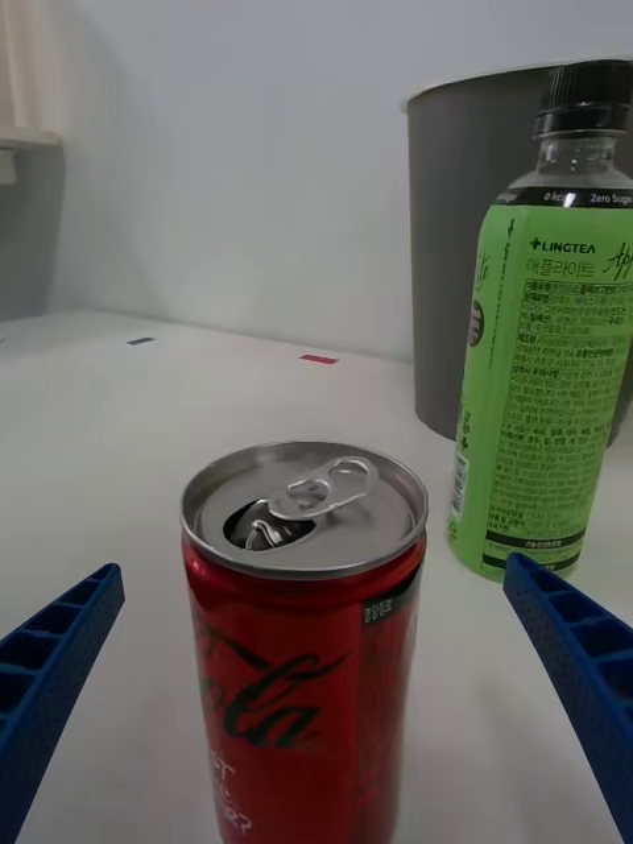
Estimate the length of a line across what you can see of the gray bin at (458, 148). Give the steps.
Physical span ≈ 22.6 cm
Opposite edges: (432, 429), (478, 78)
Span in the image = sqrt((478 - 432)^2 + (429 - 78)^2) = 354 px
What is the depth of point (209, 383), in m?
0.51
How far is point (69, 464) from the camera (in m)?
0.35
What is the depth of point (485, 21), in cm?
42.0
